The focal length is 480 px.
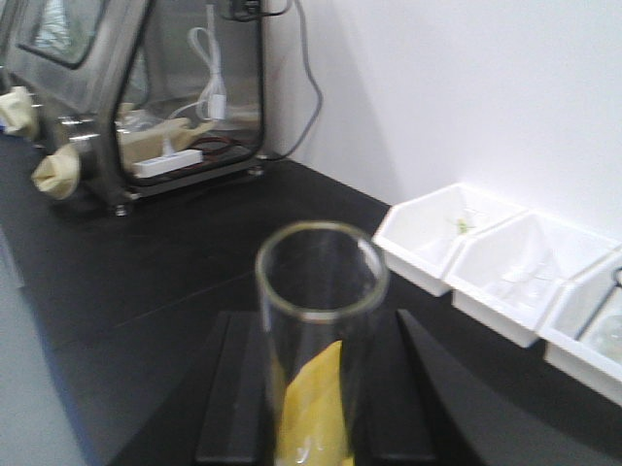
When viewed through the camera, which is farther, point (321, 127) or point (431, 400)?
point (321, 127)

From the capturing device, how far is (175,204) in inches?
44.25

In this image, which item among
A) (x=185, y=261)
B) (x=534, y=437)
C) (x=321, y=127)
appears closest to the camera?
(x=534, y=437)

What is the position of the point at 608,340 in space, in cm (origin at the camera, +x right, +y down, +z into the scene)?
(40.7, 16.7, 65.9)

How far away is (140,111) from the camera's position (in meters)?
1.101

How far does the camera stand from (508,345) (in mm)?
704

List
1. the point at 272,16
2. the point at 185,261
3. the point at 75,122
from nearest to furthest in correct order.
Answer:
the point at 185,261, the point at 75,122, the point at 272,16

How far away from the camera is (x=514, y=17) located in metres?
0.786

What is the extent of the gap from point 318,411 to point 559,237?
840mm

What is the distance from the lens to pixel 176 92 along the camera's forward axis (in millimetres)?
1113

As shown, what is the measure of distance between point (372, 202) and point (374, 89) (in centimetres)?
26.0

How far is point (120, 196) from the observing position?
3.435 ft

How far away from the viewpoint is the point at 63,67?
103.7 centimetres

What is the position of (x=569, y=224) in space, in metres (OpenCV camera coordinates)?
(0.431, 0.011, 0.805)

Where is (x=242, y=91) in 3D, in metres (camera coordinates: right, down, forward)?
(-0.165, -0.309, 1.171)

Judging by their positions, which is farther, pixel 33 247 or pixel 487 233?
pixel 33 247

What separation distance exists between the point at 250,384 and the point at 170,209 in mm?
1062

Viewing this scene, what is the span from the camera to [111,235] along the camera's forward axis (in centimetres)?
99.0

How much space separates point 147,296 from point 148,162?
1.457 ft

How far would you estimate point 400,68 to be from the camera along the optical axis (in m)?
0.996

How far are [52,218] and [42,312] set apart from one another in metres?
0.350

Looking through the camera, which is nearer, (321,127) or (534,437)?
(534,437)

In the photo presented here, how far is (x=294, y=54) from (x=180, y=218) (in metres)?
0.524
